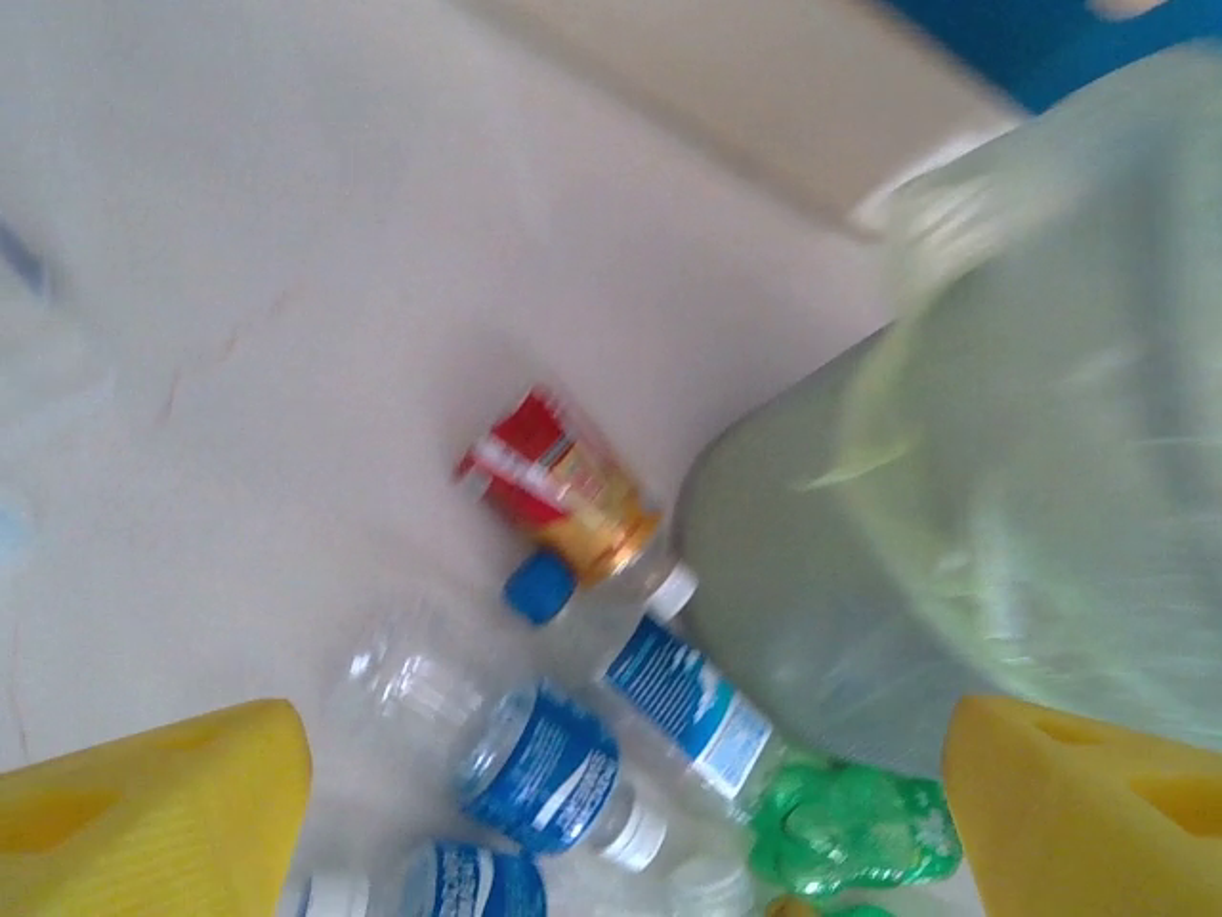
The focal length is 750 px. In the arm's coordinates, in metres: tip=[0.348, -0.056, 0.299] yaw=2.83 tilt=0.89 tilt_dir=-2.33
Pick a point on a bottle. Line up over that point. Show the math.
Bottle: pixel (837, 826)
Going straight down, the gripper lands at: (330, 724)
Error right in the image ≈ 0.235 m
Error up in the image ≈ -0.051 m
Image right, in the arm's axes = (cos(yaw), sin(yaw)) = (cos(2.83), sin(2.83)) = (-0.952, 0.307)
Image up, in the arm's axes = (-sin(yaw), cos(yaw)) = (-0.307, -0.952)
Move = error right · image right + error up · image up = 0.235 · (-0.952, 0.307) + (-0.051) · (-0.307, -0.952) = (-0.208, 0.121) m
Goal = tip + move = (0.348, -0.056) + (-0.208, 0.121) = (0.140, 0.065) m
Distance to move = √((-0.208)² + 0.121²) = 0.241 m
Lined up before the move (within 0.02 m)? 0.241 ≥ 0.02, so no
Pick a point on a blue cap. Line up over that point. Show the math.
Blue cap: pixel (541, 587)
Going straight down, the gripper lands at: (330, 724)
Error right in the image ≈ 0.080 m
Error up in the image ≈ 0.058 m
Image right, in the arm's axes = (cos(yaw), sin(yaw)) = (cos(2.83), sin(2.83)) = (-0.952, 0.307)
Image up, in the arm's axes = (-sin(yaw), cos(yaw)) = (-0.307, -0.952)
Move = error right · image right + error up · image up = 0.080 · (-0.952, 0.307) + 0.058 · (-0.307, -0.952) = (-0.094, -0.031) m
Goal = tip + move = (0.348, -0.056) + (-0.094, -0.031) = (0.254, -0.087) m
Distance to move = √((-0.094)² + (-0.031)²) = 0.099 m
Lined up before the move (within 0.02 m)? 0.099 ≥ 0.02, so no
